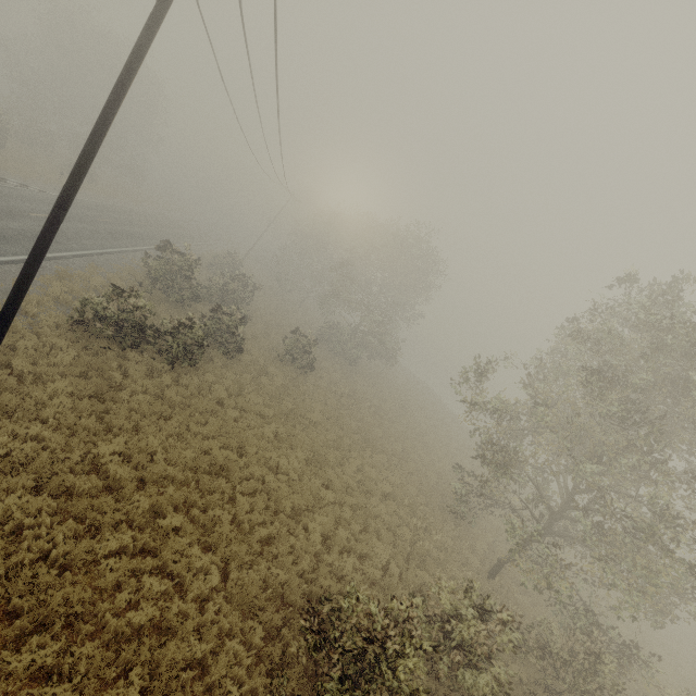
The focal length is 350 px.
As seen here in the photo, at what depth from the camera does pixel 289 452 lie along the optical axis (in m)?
15.0

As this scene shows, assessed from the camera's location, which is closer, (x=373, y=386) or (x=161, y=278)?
(x=161, y=278)

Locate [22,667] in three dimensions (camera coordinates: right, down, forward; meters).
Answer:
(-4.86, 4.76, 5.19)

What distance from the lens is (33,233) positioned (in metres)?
18.4

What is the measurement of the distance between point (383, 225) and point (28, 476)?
31.7m

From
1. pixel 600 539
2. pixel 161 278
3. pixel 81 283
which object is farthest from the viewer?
pixel 161 278

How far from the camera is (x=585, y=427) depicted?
38.9ft

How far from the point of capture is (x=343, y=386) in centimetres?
2611

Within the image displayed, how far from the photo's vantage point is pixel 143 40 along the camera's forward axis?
6902mm

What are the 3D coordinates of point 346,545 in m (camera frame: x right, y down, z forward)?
(-0.06, 6.71, 11.84)

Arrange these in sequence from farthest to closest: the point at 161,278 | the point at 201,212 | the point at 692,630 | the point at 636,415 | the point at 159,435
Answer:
the point at 201,212 > the point at 692,630 > the point at 161,278 > the point at 636,415 > the point at 159,435

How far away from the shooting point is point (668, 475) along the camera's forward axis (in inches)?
390

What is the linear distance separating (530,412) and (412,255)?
62.9ft

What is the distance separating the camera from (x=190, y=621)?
22.7ft

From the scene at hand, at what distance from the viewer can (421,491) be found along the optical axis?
19000mm

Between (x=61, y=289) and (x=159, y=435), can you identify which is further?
(x=61, y=289)

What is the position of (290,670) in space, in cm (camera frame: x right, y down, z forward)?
(-122, 687, 742)

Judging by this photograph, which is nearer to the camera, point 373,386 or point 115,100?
point 115,100
